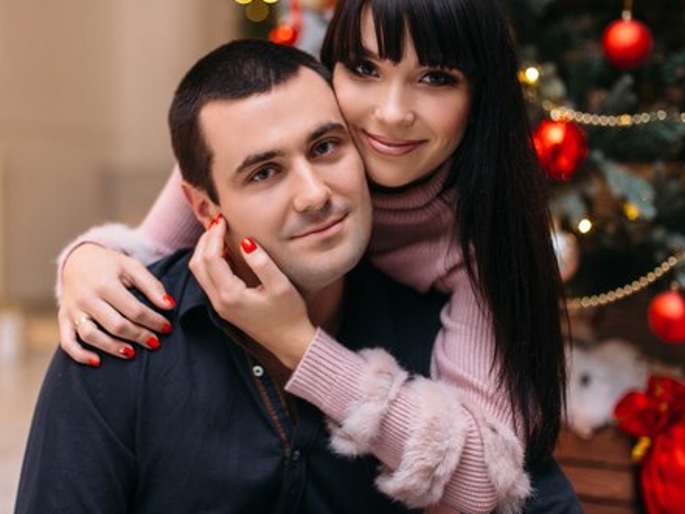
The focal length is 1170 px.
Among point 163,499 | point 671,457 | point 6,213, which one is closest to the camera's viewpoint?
point 163,499

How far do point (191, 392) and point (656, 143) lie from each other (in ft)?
4.70

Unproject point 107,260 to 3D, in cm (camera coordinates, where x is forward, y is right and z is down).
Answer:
(168, -34, 0)

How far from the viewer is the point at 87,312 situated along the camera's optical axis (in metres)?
1.56

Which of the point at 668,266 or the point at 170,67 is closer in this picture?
the point at 668,266

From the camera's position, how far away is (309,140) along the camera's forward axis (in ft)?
5.02

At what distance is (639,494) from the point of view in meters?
2.69

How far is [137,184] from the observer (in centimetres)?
778

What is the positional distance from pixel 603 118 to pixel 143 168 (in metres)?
5.58

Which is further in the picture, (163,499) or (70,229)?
(70,229)

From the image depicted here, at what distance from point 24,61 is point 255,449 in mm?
6262

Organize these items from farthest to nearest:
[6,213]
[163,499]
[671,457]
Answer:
[6,213] > [671,457] > [163,499]

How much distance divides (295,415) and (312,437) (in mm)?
51

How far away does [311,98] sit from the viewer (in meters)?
1.55

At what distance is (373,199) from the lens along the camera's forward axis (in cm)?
176

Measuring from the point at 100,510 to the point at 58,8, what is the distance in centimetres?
662

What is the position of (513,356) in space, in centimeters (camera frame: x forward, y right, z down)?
(163, 24, 14)

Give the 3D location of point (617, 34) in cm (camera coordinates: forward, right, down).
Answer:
(254, 59, -48)

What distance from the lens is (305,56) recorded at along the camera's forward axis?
1648 mm

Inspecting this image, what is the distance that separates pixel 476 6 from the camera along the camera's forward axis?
1575mm

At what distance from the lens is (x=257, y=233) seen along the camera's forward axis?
153 centimetres

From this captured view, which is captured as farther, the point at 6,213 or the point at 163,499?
the point at 6,213

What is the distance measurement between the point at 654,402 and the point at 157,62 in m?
5.66
